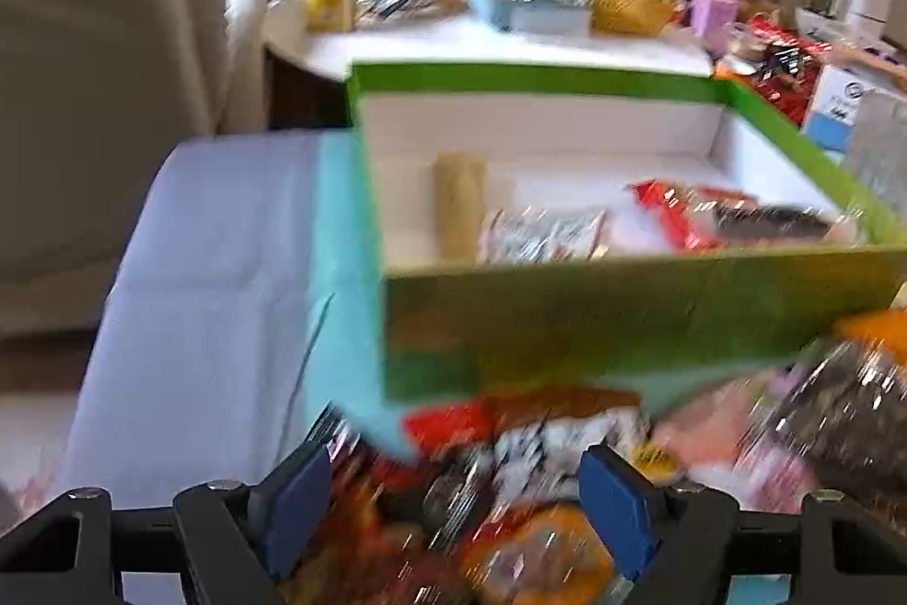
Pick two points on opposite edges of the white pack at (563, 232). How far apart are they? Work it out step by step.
True size ≈ 6.3 cm
Endpoints: (483, 238), (609, 229)
Size in the image = √((609 − 483)² + (238 − 229)²) = 126 px
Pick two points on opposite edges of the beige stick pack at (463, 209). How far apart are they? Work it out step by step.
True size ≈ 2.8 cm
Endpoints: (434, 209), (486, 209)
Size in the image = 486 − 434 = 52 px
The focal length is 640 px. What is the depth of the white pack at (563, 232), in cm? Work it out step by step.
Distance = focal length × true size ÷ size in the image = 640 × 6.3 ÷ 126 = 32.0 cm
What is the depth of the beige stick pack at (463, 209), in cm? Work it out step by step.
Distance = focal length × true size ÷ size in the image = 640 × 2.8 ÷ 52 = 34.5 cm
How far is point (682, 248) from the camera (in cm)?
31.9
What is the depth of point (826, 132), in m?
0.77
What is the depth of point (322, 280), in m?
0.31
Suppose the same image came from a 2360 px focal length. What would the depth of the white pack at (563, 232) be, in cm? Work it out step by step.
Distance = focal length × true size ÷ size in the image = 2360 × 6.3 ÷ 126 = 118.0 cm
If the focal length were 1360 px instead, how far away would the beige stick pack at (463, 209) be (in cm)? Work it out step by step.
Distance = focal length × true size ÷ size in the image = 1360 × 2.8 ÷ 52 = 73.2 cm
